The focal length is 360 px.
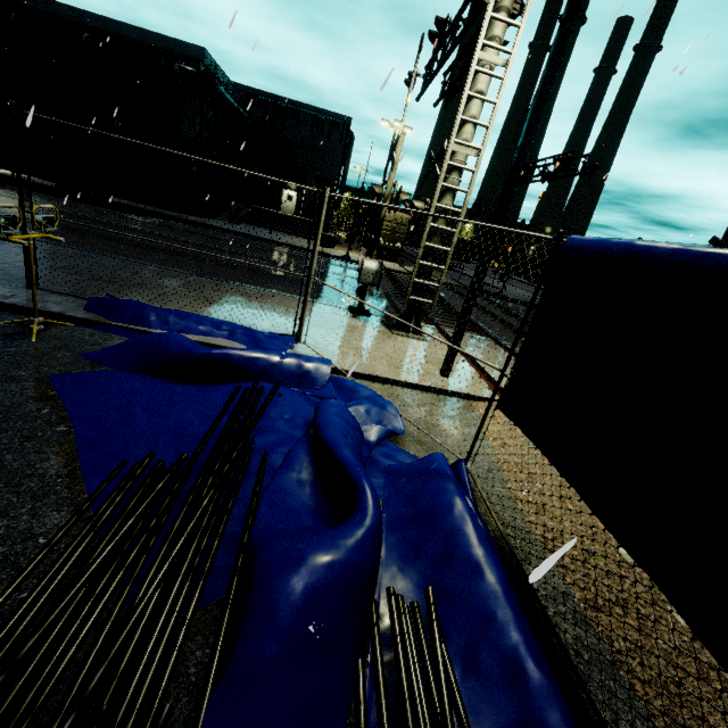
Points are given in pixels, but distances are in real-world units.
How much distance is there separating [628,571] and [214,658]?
4.07 m

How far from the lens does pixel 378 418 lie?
18.1 feet

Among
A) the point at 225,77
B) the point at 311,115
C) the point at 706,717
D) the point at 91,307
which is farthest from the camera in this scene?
the point at 311,115

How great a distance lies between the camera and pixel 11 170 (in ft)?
69.6

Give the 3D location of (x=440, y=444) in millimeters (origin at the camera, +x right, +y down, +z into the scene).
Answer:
(1112, 1162, 5273)

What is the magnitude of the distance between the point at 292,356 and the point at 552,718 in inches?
201

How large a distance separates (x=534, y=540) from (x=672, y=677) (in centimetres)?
143

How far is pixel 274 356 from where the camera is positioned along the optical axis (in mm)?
5941

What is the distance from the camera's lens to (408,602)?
3021 mm

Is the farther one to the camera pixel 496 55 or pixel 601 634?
pixel 496 55

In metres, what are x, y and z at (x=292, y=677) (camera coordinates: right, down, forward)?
(-0.42, 1.83, 2.13)

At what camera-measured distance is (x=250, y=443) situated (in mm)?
4270

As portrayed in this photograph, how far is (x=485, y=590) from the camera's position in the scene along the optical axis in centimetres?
296

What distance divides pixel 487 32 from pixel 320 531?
1069 centimetres

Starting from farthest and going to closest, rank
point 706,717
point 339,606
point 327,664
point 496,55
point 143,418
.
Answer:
point 496,55 > point 143,418 > point 706,717 > point 339,606 > point 327,664

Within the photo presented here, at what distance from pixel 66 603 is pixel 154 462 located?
1592mm

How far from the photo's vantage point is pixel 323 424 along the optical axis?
14.2 feet

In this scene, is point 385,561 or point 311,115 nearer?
point 385,561

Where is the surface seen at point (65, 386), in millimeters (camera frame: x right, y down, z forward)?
(-3775, 280, 4602)

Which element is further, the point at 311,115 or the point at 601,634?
the point at 311,115

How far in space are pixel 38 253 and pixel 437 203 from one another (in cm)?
1027

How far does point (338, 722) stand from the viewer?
2143 mm

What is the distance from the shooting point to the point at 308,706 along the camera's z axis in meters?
2.09
